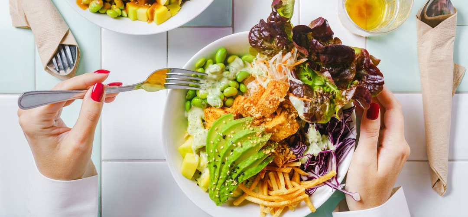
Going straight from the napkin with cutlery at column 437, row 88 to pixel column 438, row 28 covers 0.065 m.
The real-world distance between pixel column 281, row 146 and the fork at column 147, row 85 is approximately 0.148 m.
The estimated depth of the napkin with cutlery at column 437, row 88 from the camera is 0.437 m.
